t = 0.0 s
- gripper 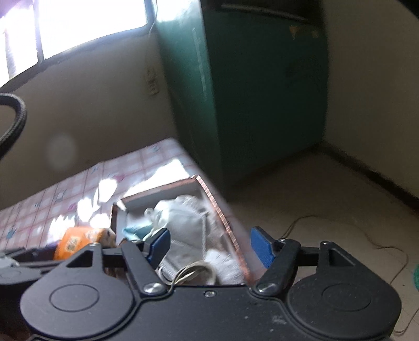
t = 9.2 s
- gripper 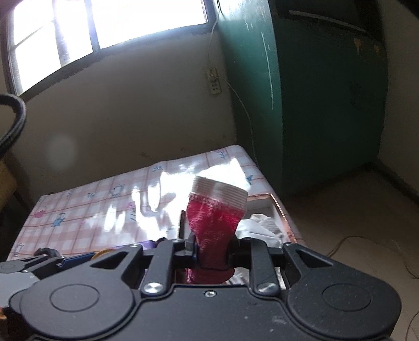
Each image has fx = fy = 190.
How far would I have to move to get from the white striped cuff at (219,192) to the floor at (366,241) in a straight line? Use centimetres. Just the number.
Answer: 93.2
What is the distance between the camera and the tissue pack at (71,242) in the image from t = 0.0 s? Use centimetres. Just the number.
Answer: 16.4
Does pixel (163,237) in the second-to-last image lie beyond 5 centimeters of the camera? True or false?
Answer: true
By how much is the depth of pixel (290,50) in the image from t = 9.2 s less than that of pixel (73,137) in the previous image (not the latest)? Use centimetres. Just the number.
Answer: 43.1
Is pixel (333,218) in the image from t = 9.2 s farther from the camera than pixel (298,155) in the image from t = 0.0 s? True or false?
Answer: false
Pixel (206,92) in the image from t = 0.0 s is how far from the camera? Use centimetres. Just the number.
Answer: 68.1
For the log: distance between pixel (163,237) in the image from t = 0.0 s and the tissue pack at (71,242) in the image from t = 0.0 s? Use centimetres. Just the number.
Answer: 13.4
